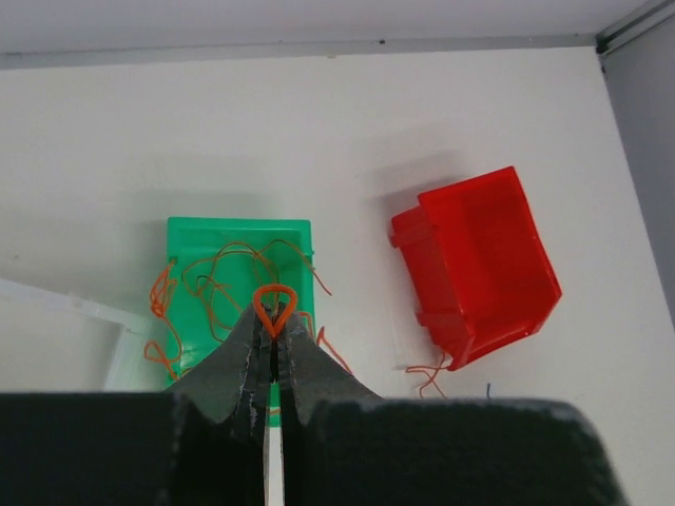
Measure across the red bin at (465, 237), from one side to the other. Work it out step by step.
Real size ≈ 13.0 cm
Edge pixels: (415, 290), (540, 243)
Size in pixels = sqrt((540 - 415)^2 + (290 - 243)^2) = 134 px
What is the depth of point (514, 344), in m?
0.520
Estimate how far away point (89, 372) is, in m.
0.401
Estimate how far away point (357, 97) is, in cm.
51.4
